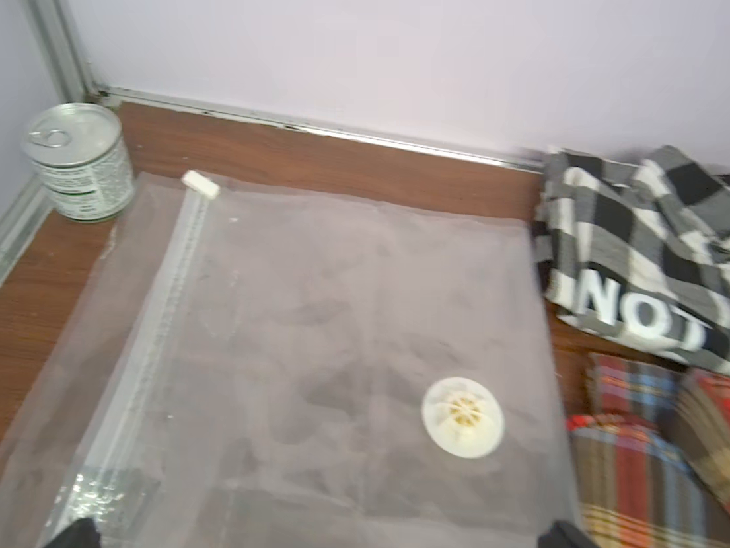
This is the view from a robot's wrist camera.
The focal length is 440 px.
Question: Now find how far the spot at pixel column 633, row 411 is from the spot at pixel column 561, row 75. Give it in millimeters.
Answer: About 295 millimeters apart.

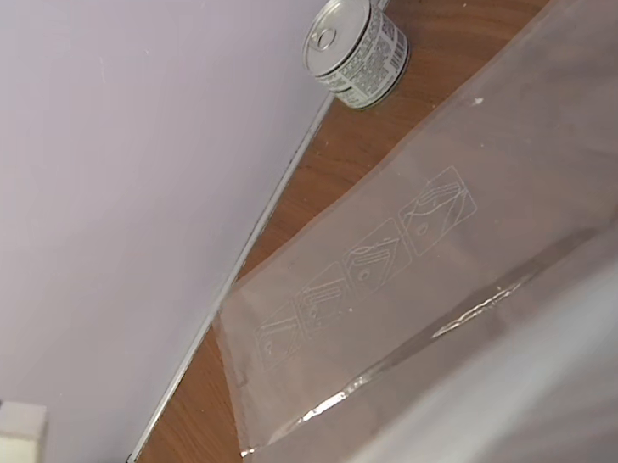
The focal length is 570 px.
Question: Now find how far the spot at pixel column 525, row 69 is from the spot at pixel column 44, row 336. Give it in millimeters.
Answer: About 491 millimeters apart.

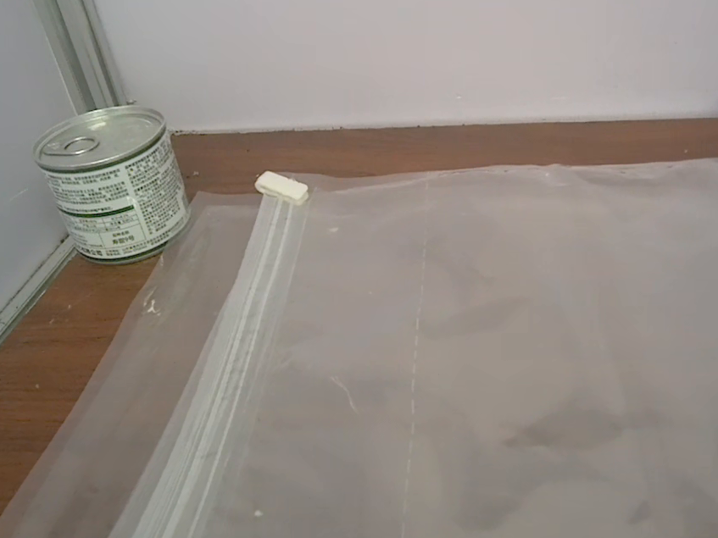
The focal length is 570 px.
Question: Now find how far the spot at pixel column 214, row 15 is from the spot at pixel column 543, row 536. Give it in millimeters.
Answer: About 409 millimeters apart.

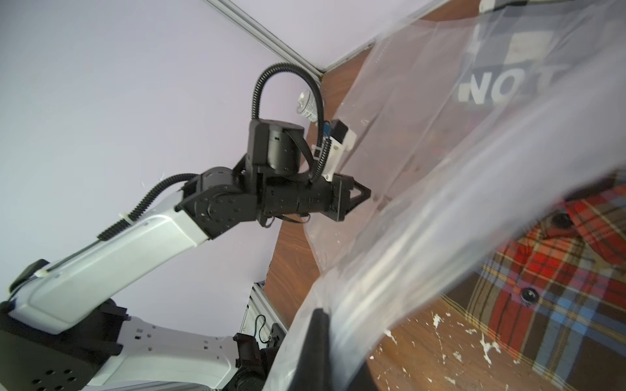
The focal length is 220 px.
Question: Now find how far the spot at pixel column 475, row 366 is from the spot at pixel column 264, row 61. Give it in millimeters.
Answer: About 836 millimeters apart.

